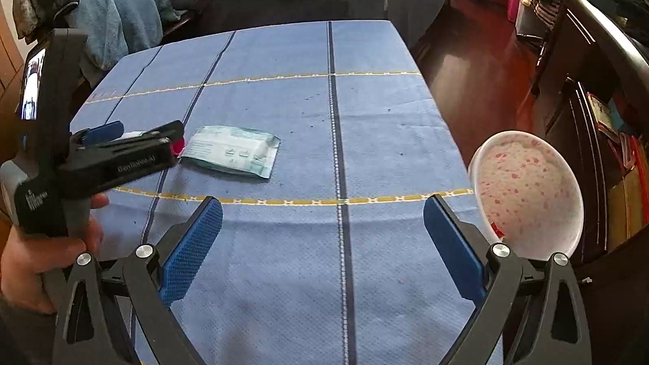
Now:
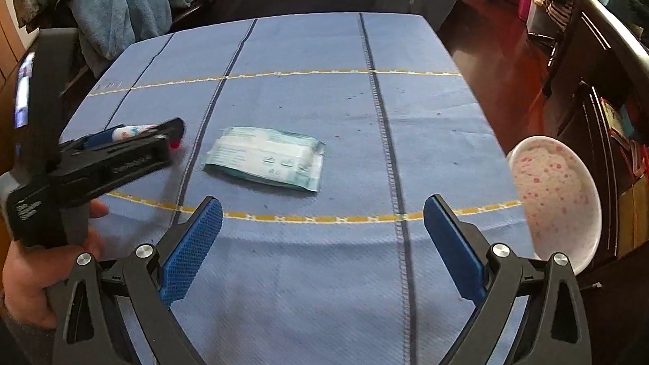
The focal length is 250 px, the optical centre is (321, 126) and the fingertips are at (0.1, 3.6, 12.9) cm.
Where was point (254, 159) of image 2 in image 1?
[218, 151]
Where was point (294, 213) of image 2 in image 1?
[249, 196]
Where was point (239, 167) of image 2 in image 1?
[206, 158]
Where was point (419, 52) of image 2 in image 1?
[379, 55]
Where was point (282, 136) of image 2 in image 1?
[244, 132]
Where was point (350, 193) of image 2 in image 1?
[299, 180]
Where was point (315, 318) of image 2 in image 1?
[260, 289]
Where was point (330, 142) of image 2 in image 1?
[286, 137]
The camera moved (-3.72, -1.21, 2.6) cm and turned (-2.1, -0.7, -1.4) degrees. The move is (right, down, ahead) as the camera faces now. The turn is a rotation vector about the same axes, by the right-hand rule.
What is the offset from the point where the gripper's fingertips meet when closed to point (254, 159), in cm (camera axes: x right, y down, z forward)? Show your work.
Same point in image 1: (218, 151)
Lens distortion: too large to triangulate
Depth by eye: about 17.8 cm
Right of the camera = (x - centre x) * depth / focal length = (254 - 321) * 17.8 / 250 = -4.8 cm
Down from the camera = (y - centre y) * depth / focal length = (159 - 126) * 17.8 / 250 = 2.3 cm
From the fingertips = (right, down, depth) - fingertips = (-4.8, 2.3, 17.8) - (0.1, 3.6, 12.9) = (-4.9, -1.3, 4.9) cm
Between the fingers? no
